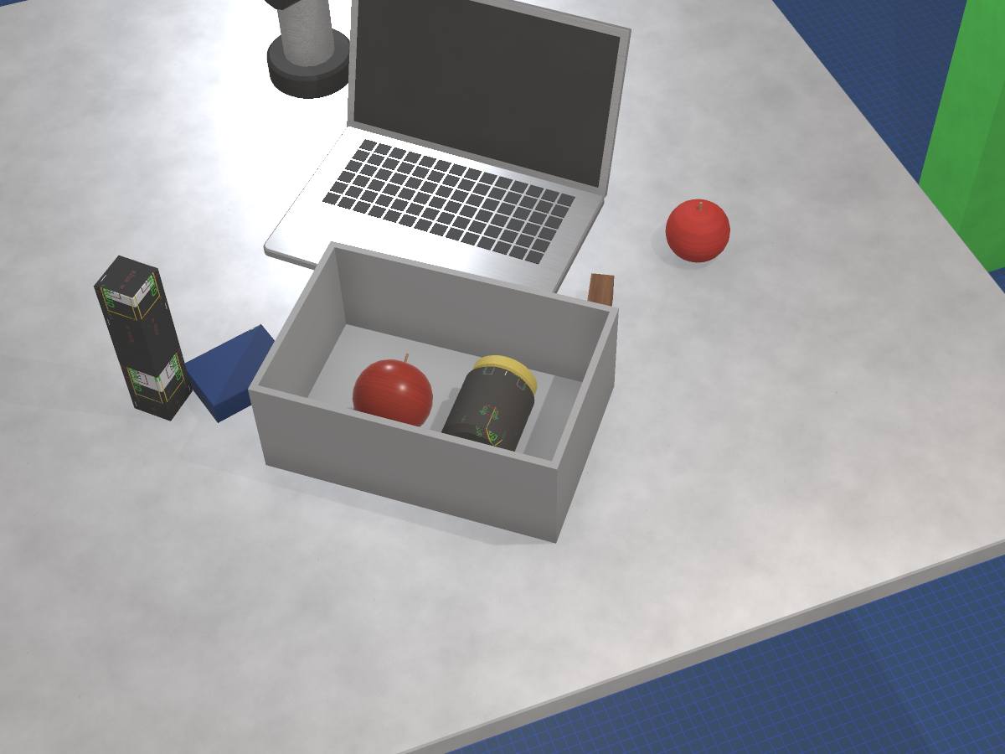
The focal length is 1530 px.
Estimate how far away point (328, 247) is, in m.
1.530
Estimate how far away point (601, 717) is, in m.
2.326
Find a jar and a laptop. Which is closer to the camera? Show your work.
Jar: pixel (493, 403), depth ≈ 145.9 cm
Laptop: pixel (467, 140), depth ≈ 175.2 cm
Depths: 145.9 < 175.2
Answer: jar
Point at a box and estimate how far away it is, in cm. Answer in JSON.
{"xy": [229, 372], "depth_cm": 155.1}
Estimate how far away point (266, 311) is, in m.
1.639
